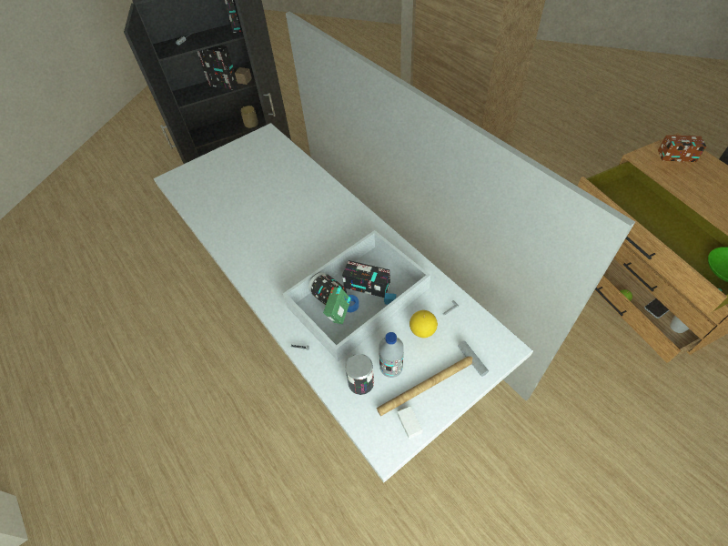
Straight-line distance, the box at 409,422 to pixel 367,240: 61cm.
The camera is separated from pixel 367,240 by 155cm.
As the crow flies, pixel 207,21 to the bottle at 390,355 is 206cm.
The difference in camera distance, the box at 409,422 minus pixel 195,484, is -57cm.
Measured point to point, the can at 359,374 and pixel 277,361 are 96cm apart.
